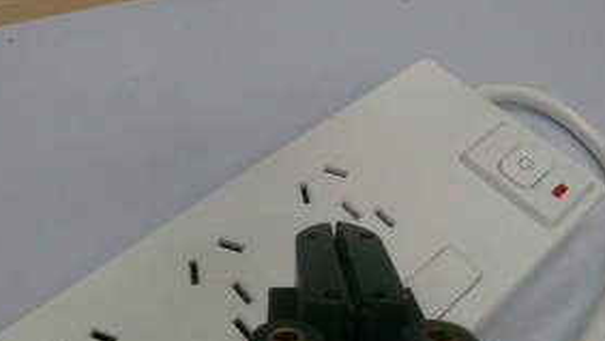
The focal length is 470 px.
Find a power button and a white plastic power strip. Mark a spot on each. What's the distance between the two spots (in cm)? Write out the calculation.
Power button: pixel (526, 166), depth ≈ 15.8 cm
White plastic power strip: pixel (423, 166), depth ≈ 16.0 cm
Gap in the image plane ≈ 3.5 cm
Depth gap = 16.0 − 15.8 = 0.2 cm
Straight-line distance = √(gap in the image plane² + depth gap²) = √(3.5² + 0.2²) = 3.5 cm
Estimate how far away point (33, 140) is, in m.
0.193
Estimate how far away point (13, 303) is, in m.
0.158
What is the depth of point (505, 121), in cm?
17.0
